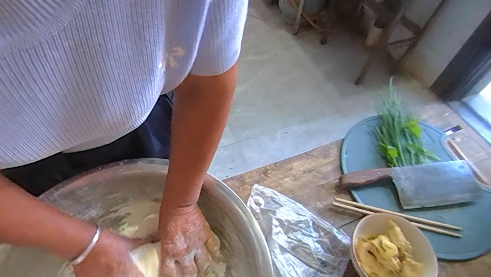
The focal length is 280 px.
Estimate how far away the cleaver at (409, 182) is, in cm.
61.3
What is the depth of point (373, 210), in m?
0.574
